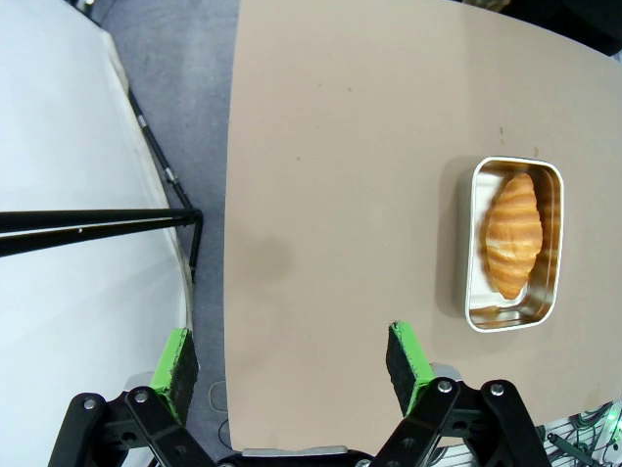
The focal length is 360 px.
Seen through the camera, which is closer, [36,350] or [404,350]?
[404,350]

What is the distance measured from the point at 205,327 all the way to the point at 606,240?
49.54 inches

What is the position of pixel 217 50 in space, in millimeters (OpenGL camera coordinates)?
(-346, 691, -1188)

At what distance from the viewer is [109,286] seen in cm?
80.6

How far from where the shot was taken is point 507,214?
338 millimetres

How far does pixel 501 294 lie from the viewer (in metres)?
0.362

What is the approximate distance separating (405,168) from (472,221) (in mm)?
94

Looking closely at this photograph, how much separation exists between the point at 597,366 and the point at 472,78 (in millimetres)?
476

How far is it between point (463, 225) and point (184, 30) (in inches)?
51.67

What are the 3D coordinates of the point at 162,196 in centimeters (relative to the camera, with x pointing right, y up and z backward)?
(-53.7, 13.6, -120.6)

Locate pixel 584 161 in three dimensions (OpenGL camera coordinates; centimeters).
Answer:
(37.7, 10.2, -38.2)

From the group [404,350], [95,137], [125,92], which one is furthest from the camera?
[125,92]

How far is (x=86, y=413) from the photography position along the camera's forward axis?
3.05 inches

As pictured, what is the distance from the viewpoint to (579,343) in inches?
15.82

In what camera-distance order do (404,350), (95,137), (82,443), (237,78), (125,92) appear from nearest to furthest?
(82,443) → (404,350) → (237,78) → (95,137) → (125,92)

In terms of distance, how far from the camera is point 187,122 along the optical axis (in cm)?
121.1

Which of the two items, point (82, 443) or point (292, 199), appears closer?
point (82, 443)

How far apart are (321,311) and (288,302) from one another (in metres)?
0.039

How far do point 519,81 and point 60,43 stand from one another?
1227mm

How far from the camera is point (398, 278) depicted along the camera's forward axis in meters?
0.390

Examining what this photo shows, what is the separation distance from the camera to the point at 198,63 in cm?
119.3

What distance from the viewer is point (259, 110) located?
371mm

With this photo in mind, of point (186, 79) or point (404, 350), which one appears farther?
point (186, 79)
